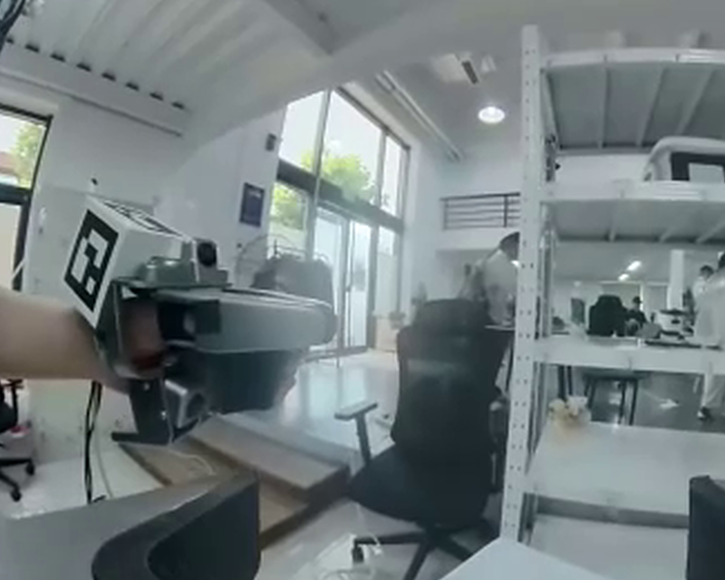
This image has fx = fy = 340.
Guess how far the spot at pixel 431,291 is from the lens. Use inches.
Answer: 237.2 in.
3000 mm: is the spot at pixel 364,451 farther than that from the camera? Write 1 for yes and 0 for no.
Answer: 0
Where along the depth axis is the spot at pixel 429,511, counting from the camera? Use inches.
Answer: 39.9 in.
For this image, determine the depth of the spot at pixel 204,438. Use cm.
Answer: 216.1 cm.
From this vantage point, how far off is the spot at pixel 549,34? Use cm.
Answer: 136.7 cm.
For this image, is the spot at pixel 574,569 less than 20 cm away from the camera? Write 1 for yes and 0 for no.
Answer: 0
